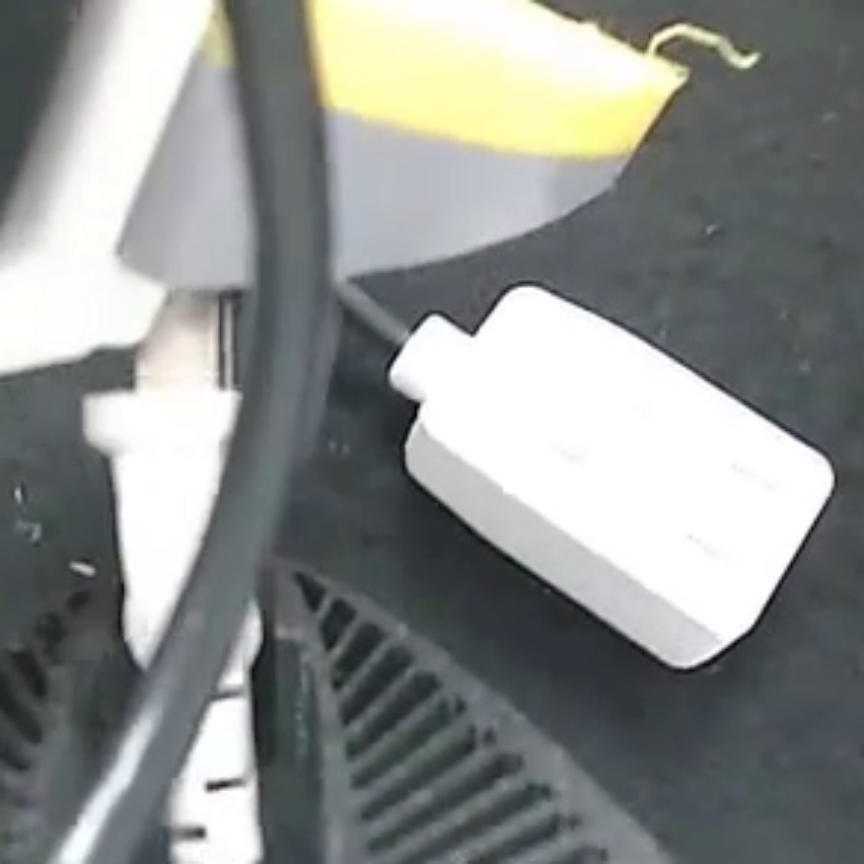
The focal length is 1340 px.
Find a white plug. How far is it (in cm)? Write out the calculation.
Position in the image: (640, 489)
Edges: (413, 338), (777, 581)
Span in pixels = √((777 - 413)² + (581 - 338)²) = 438 px
Real span ≈ 5.5 cm
Depth = focal length × real span / span in pixels = 1340 × 5.5 / 438 = 16.8 cm
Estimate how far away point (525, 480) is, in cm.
16.4
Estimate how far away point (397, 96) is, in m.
0.098
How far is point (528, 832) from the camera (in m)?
0.094
